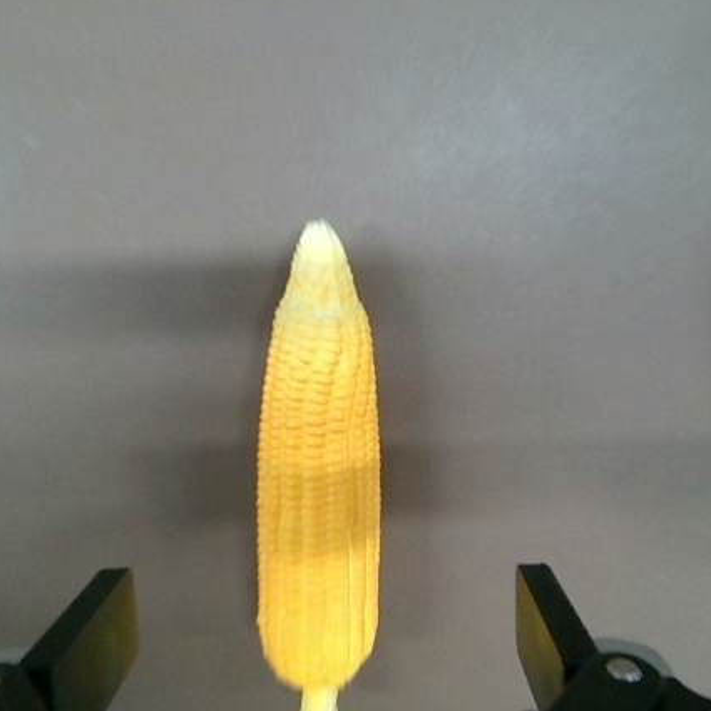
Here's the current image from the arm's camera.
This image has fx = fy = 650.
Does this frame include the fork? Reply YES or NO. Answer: NO
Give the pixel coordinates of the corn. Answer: x=322, y=472
